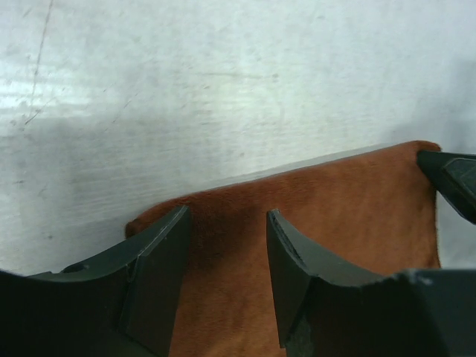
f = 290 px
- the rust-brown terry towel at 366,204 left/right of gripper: Right
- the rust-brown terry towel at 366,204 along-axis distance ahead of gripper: 2.1 in
